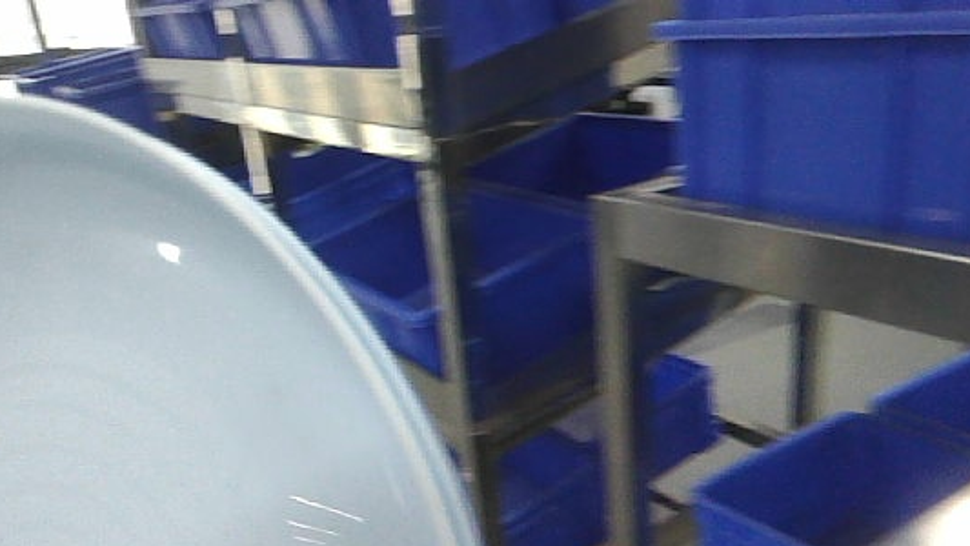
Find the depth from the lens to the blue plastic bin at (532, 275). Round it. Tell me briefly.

Roughly 1.29 meters from the viewpoint.

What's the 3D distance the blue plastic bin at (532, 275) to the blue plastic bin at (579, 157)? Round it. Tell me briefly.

Estimated: 0.63 meters.

